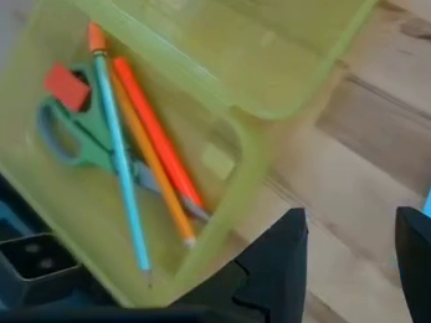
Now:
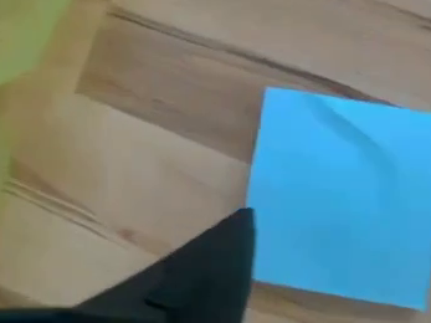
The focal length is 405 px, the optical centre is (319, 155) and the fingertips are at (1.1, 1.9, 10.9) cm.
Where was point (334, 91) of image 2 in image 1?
out of view
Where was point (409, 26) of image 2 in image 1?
out of view
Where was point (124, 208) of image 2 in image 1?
[332, 208]
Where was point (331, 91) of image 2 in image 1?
out of view
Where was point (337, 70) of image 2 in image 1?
out of view
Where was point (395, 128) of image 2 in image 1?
out of view
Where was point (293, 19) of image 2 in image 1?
out of view
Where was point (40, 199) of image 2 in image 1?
[280, 190]
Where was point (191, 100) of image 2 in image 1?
[390, 145]
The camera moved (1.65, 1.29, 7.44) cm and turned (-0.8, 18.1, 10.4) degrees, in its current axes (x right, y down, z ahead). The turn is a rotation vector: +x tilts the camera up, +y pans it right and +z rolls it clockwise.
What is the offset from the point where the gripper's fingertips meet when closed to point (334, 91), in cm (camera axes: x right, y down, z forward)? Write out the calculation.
Same point in image 1: out of view, so can't triangulate
Estimated depth ≈ 16.3 cm
Right of the camera = (x - centre x) × depth / focal length = (334 - 319) × 16.3 / 405 = 0.6 cm
Down from the camera = (y - centre y) × depth / focal length = (91 - 155) × 16.3 / 405 = -2.6 cm
From the fingertips = (right, down, depth) - fingertips = (0.6, -2.6, 16.3) - (1.1, 1.9, 10.9) = (-0.5, -4.5, 5.4) cm
Between the fingers? no
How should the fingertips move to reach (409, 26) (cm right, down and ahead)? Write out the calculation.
Same point in image 1: out of view, so can't triangulate
Estimated depth ≈ 16.1 cm
Right of the camera = (x - centre x) × depth / focal length = (409 - 319) × 16.1 / 405 = 3.6 cm
Down from the camera = (y - centre y) × depth / focal length = (26 - 155) × 16.1 / 405 = -5.1 cm
From the fingertips = (right, down, depth) - fingertips = (3.6, -5.1, 16.1) - (1.1, 1.9, 10.9) = (2.5, -7.0, 5.2) cm
Between the fingers? no
